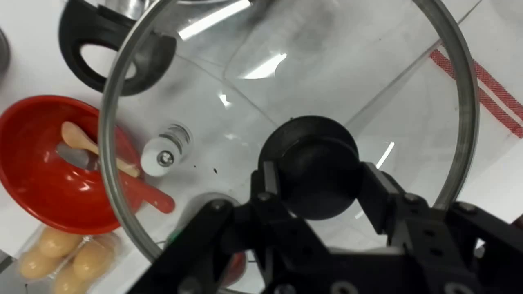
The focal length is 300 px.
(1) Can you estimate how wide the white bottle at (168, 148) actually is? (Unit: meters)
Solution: 0.037 m
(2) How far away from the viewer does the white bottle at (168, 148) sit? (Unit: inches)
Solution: 12.2 in
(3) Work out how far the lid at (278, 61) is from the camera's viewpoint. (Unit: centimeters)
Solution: 31.4 cm
